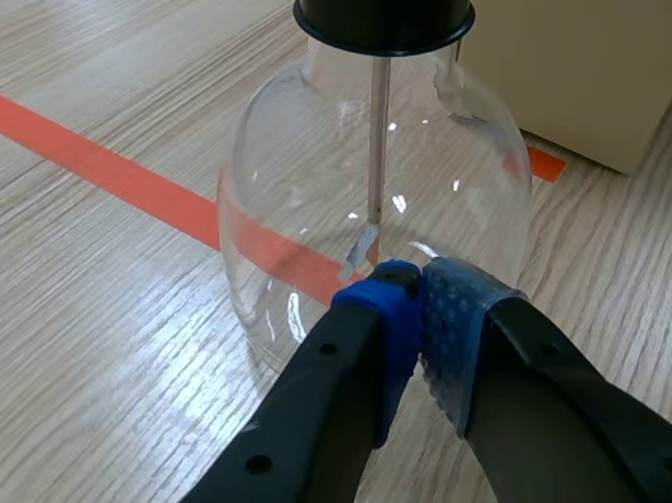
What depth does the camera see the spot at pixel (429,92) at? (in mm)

127mm.

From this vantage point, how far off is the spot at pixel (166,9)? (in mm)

358mm.

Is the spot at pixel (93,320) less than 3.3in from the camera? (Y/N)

N.

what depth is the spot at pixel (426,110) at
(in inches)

5.0in.

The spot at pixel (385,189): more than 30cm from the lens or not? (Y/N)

N.

